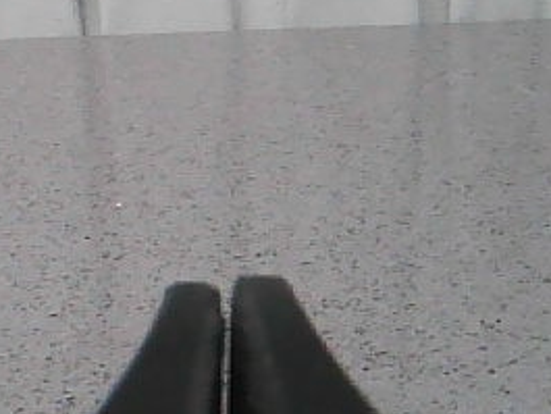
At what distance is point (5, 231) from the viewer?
47.0cm

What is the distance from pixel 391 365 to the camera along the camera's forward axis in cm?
36.7

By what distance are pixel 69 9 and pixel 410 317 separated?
1.536 ft

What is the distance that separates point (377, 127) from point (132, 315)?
233 millimetres

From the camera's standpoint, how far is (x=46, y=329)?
393 mm

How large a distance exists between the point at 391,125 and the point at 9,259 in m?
0.241

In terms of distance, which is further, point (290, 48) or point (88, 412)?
point (290, 48)

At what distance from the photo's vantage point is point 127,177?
525 millimetres

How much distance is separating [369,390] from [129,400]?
0.270 m

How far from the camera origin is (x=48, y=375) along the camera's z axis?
365 mm

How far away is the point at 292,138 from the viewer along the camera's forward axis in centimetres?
57.1

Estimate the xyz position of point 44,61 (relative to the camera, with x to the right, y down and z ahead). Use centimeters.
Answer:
(-16.3, -10.3, 71.2)

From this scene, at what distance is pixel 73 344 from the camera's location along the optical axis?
38.3cm

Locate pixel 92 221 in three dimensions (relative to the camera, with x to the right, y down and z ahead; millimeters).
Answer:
(-86, 7, 478)

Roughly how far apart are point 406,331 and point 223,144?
0.212 metres

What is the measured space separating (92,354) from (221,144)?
212 mm

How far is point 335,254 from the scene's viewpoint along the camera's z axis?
444 millimetres

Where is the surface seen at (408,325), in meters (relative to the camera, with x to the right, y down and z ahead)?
(0.049, 0.044, 0.391)

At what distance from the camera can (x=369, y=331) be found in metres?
0.387
